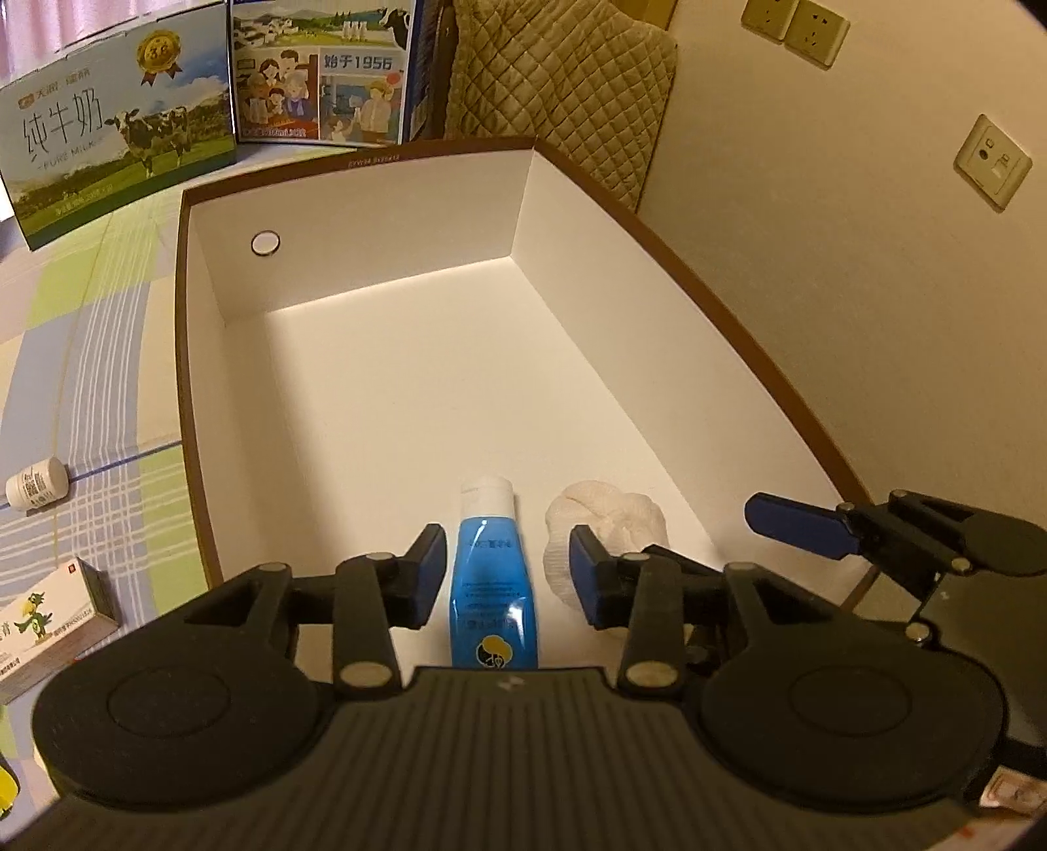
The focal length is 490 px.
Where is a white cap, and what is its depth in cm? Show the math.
Pixel: (489, 495)
Edge pixels: (461, 497), (513, 497)
Apparent span = 513 − 461 = 52 px
Actual span ≈ 2.7 cm
Depth = focal length × actual span / apparent span = 490 × 2.7 / 52 = 25.4 cm
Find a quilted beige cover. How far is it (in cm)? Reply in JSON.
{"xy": [580, 75], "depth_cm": 58.4}
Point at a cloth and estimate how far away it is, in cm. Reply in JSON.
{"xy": [627, 521], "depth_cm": 22.8}
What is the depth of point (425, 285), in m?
0.364
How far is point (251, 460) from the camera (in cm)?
25.7
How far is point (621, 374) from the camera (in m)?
0.321
